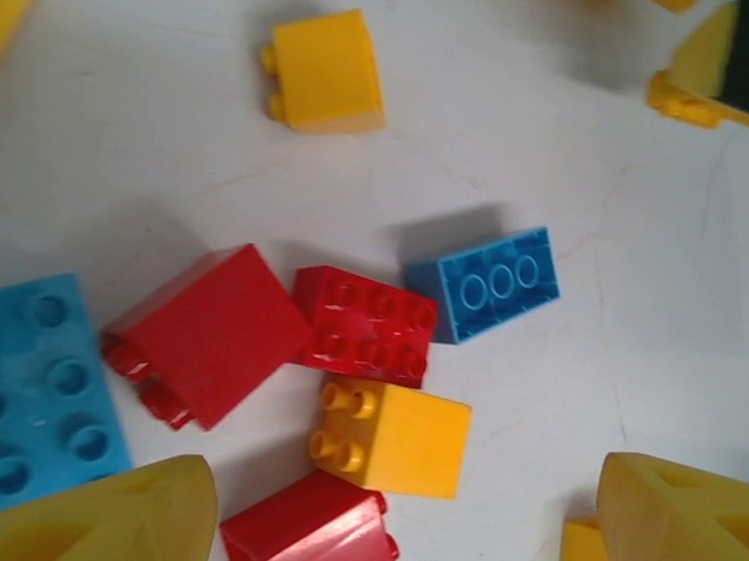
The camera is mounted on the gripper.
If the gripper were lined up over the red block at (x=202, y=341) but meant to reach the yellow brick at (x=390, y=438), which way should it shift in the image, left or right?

right

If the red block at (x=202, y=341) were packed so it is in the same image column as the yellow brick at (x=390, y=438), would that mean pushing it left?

no

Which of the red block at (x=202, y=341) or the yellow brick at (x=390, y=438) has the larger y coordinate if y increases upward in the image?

the red block

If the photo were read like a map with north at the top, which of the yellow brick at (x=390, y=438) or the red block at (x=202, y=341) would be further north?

the red block

